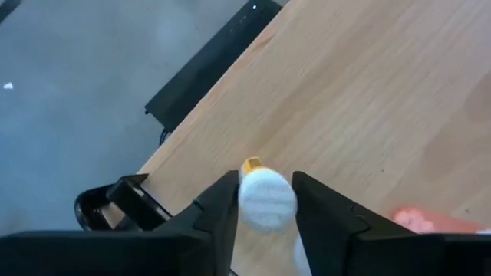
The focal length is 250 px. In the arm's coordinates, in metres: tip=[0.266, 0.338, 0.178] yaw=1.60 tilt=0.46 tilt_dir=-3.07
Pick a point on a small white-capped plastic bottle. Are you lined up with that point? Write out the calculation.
Small white-capped plastic bottle: at (266, 201)
Going straight down, the gripper lands at: (270, 183)
Error right in the image ≈ -0.003 m
Error up in the image ≈ -0.005 m
Image right, in the arm's axes = (cos(yaw), sin(yaw)) = (cos(1.60), sin(1.60)) = (-0.029, 1.000)
Image up, in the arm's axes = (-sin(yaw), cos(yaw)) = (-1.000, -0.029)
Move = error right × image right + error up × image up = -0.003 × (-0.029, 1.000) + (-0.005) × (-1.000, -0.029) = (0.005, -0.003) m
Goal = tip + move = (0.266, 0.338) + (0.005, -0.003) = (0.271, 0.335) m
Length of the move = √(0.005² + (-0.003)²) = 0.006 m
Lined up (within 0.02 m)? 0.006 < 0.02, so yes
